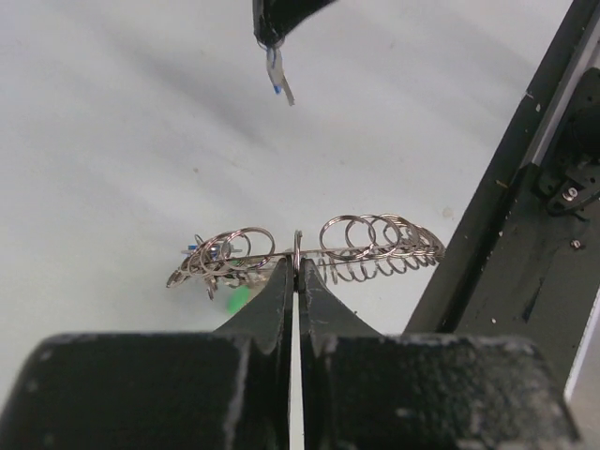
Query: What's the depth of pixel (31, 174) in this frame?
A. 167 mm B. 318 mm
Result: B
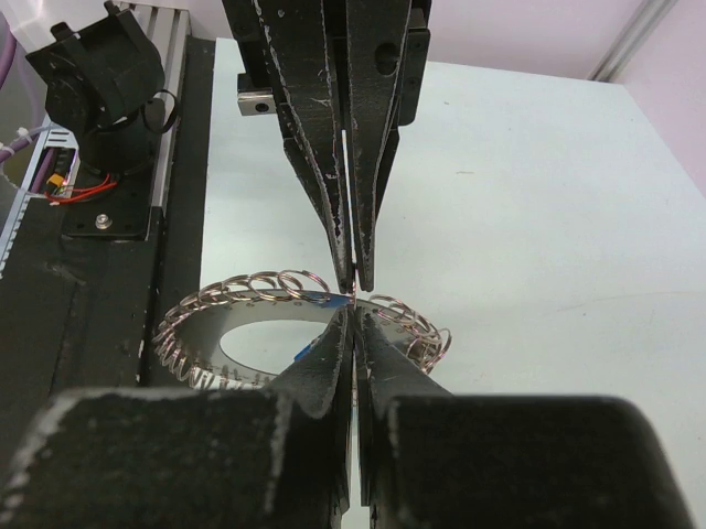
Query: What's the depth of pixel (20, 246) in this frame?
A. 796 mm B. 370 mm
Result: B
